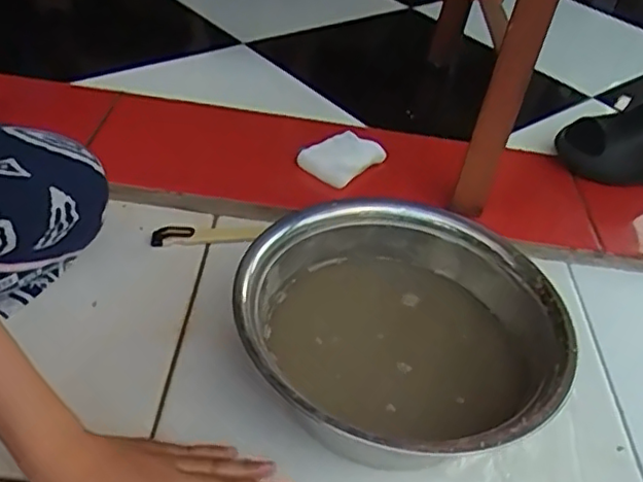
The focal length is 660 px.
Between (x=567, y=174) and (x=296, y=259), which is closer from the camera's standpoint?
(x=296, y=259)

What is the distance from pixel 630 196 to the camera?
905 mm

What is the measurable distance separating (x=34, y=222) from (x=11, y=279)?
0.055 metres

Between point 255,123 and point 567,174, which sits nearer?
point 567,174

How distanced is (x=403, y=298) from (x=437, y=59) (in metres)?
0.579

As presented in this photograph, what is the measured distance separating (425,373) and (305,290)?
130 mm

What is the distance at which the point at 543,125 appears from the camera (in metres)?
1.106

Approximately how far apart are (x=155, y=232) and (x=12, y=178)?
180 mm

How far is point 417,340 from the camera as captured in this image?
0.573m

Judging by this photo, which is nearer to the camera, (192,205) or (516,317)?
(516,317)

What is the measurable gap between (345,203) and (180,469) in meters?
0.268

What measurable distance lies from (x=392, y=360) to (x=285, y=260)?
13.1cm

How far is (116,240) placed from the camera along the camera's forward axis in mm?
699

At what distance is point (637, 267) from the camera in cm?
75.9

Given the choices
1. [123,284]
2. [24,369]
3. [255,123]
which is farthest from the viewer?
[255,123]

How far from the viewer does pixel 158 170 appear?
1.115 meters

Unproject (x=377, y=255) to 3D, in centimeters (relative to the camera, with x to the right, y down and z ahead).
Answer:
(5.4, 1.4, 63.5)

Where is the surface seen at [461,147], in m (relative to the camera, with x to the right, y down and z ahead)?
(0.172, -0.114, 0.810)

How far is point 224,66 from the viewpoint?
104.2cm

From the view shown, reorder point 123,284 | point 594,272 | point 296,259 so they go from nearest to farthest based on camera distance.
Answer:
1. point 296,259
2. point 123,284
3. point 594,272

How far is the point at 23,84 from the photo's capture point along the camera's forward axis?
86.0 centimetres

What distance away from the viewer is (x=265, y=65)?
0.995 m

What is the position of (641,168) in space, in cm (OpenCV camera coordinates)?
(43.7, -9.9, 90.4)
